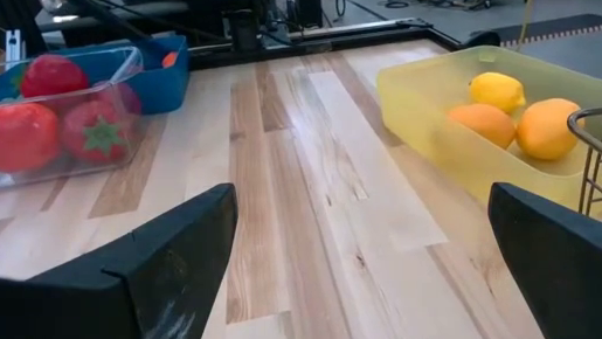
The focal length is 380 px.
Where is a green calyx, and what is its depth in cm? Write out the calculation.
Position in the image: (102, 135)
Edges: (83, 149), (117, 126)
Size in pixels = √((117 - 83)² + (149 - 126)²) = 41 px
Physical size ≈ 4.3 cm
Depth = focal length × physical size / size in pixels = 380 × 4.3 / 41 = 39.9 cm
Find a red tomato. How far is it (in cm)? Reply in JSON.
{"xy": [13, 145], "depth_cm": 38.9}
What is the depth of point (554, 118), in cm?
35.8
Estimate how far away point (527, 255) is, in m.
0.09
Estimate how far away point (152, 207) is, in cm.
36.7
